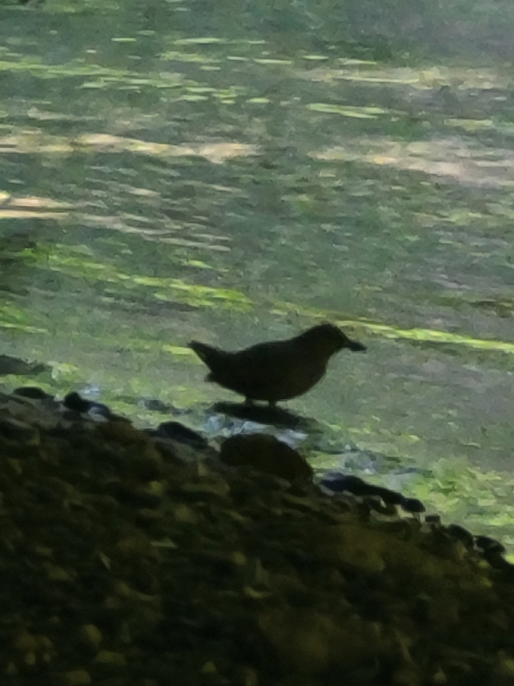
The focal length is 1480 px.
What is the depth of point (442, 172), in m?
1.420
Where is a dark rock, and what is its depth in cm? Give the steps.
Pixel: (265, 456)
Opposite edges: (222, 443), (312, 470)
Size in pixels = √((312 - 222)² + (470 - 443)²) = 94 px
Physical size ≈ 9.4 cm
Depth = focal length × physical size / size in pixels = 1480 × 9.4 / 94 = 148.0 cm
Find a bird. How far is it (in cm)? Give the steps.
Pixel: (276, 364)
Opposite edges: (206, 377), (365, 347)
Size in pixels = √((365 - 206)² + (377 - 347)²) = 162 px
Physical size ≈ 16.1 cm
Depth = focal length × physical size / size in pixels = 1480 × 16.1 / 162 = 147.1 cm
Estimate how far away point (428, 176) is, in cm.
142.9
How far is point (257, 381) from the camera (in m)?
1.483
